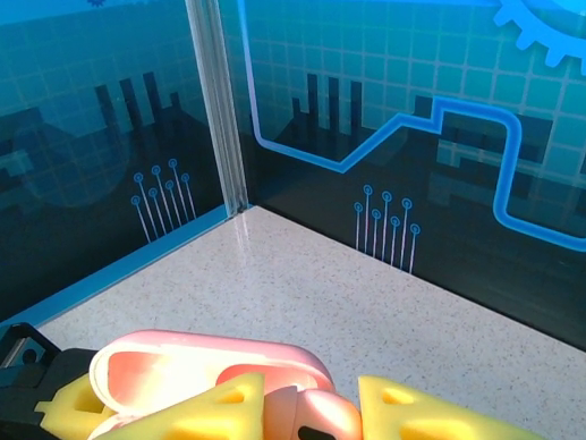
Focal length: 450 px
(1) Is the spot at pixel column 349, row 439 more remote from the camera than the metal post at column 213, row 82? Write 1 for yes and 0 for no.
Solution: 0
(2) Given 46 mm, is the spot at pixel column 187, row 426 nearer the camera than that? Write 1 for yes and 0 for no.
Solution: 0
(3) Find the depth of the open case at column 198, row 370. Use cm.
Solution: 10.3 cm.
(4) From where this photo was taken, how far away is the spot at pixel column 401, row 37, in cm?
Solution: 57.4 cm.
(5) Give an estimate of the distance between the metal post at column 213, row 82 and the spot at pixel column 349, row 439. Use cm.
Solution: 84.2 cm.
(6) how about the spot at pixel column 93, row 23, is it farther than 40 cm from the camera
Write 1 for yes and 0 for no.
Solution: 1
